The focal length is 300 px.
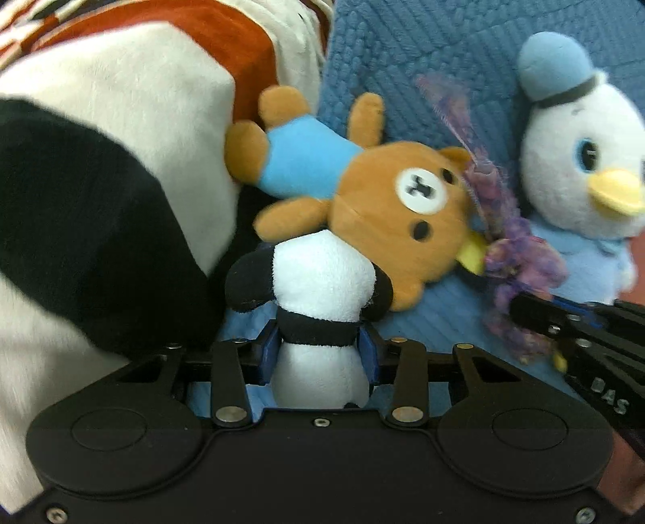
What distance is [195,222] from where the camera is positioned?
17.4 centimetres

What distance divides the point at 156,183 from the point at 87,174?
0.038 m

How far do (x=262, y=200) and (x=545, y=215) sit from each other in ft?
0.776

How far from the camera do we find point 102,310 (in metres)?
0.103

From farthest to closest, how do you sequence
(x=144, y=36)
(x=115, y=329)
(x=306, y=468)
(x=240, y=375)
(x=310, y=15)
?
(x=310, y=15), (x=144, y=36), (x=115, y=329), (x=240, y=375), (x=306, y=468)

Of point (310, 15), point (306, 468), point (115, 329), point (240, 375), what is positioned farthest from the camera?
point (310, 15)

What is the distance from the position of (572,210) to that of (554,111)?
0.071 metres

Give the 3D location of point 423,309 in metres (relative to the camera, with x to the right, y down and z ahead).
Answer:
(0.082, 0.040, 0.234)

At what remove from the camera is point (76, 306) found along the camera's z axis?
9.0 centimetres

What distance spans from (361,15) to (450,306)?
0.837 feet

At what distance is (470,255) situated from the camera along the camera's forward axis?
20.9cm

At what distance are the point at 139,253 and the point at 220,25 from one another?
0.198m

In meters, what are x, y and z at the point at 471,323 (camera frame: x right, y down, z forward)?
(0.125, 0.053, 0.228)

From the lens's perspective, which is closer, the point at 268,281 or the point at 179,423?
the point at 179,423

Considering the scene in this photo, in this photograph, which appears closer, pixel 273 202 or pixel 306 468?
pixel 306 468

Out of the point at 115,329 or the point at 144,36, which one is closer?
the point at 115,329

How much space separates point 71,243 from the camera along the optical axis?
9.2cm

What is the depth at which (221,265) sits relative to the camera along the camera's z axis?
0.680ft

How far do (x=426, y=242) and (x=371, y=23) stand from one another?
0.606 feet

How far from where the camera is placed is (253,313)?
0.731 ft

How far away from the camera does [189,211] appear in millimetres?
165

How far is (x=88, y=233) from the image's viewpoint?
9.9cm

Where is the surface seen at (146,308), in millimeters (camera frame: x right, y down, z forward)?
(-87, 24, 130)
